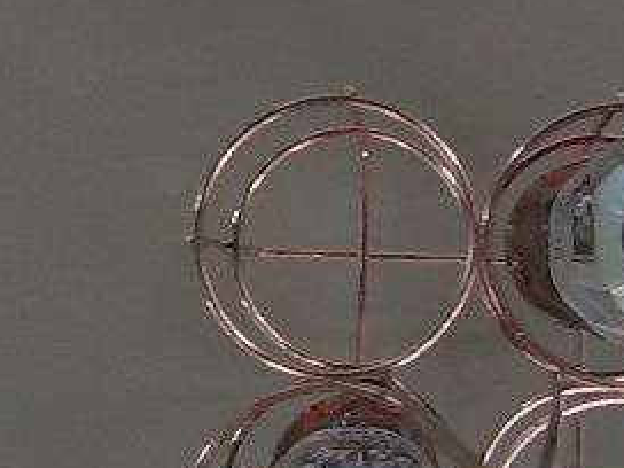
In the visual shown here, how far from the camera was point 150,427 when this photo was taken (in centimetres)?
52.1

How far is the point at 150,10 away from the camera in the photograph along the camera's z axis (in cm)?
50.5

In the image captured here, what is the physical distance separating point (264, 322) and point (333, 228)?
0.055 m

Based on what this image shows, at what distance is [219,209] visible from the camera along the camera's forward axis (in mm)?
509

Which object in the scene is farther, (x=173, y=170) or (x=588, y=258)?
(x=173, y=170)

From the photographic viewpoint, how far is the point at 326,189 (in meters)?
0.501

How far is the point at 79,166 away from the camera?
0.515 m

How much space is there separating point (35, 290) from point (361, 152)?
0.555ft

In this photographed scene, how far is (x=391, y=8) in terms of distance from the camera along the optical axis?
0.489 meters

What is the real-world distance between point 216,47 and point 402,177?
0.106 metres

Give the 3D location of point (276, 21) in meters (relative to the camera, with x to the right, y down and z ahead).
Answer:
(-0.016, -0.099, 0.497)

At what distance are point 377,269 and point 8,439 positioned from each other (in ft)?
0.646

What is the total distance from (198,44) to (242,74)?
25 millimetres

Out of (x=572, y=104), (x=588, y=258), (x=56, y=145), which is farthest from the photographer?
(x=56, y=145)

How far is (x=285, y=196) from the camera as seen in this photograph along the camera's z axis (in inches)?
19.81

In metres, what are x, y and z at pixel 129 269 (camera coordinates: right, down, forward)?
(-0.086, 0.017, 0.516)

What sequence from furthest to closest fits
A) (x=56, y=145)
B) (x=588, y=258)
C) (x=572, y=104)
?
(x=56, y=145) → (x=572, y=104) → (x=588, y=258)

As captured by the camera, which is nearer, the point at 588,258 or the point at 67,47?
the point at 588,258

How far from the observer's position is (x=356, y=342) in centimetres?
50.2

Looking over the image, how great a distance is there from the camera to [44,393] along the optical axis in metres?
0.526

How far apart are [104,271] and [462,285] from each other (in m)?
0.170

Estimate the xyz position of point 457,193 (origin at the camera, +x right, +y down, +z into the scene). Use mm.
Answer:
(68, -19, 491)
